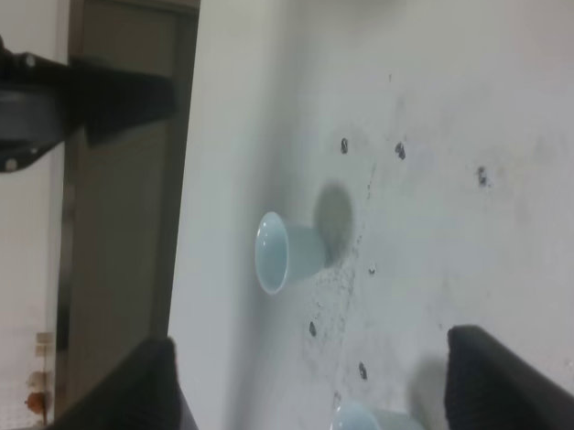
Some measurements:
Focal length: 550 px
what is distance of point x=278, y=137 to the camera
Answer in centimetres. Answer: Approx. 49.2 cm
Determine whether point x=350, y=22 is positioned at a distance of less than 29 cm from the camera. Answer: No
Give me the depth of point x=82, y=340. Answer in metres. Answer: Approx. 1.258 m
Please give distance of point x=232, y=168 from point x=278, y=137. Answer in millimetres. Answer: Approx. 125 mm
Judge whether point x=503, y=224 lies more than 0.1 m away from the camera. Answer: Yes
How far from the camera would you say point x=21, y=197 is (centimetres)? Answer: Approx. 113.9 cm
